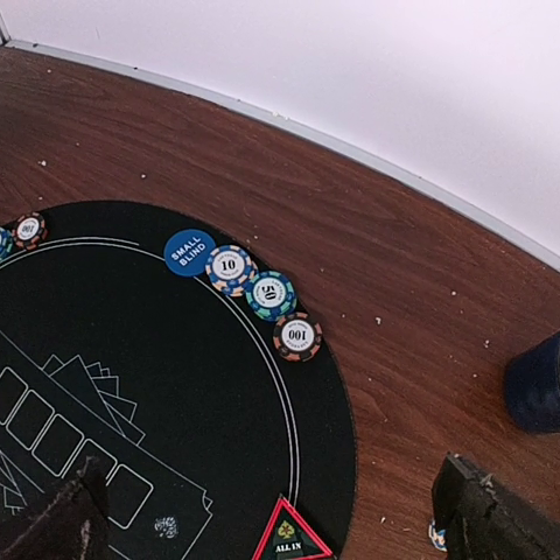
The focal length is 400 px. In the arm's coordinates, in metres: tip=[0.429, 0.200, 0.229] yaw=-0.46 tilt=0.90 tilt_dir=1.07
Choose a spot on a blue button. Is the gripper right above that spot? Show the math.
Blue button: pixel (187, 251)
Where the gripper would land: (263, 476)
Offset right in the picture ≈ -0.068 m
Offset up in the picture ≈ 0.193 m
Picture right, in the arm's axes = (cos(yaw), sin(yaw)) = (cos(-0.46), sin(-0.46)) = (0.896, -0.444)
Picture up, in the arm's axes = (-sin(yaw), cos(yaw)) = (0.444, 0.896)
Move = offset right * picture right + offset up * picture up = -0.068 * (0.896, -0.444) + 0.193 * (0.444, 0.896) = (0.025, 0.203) m
New position = tip + move = (0.429, 0.200) + (0.025, 0.203) = (0.454, 0.403) m
Length of the move = sqrt(0.025^2 + 0.203^2) = 0.205 m
Lined up (within 0.02 m)? 0.205 >= 0.02, so no
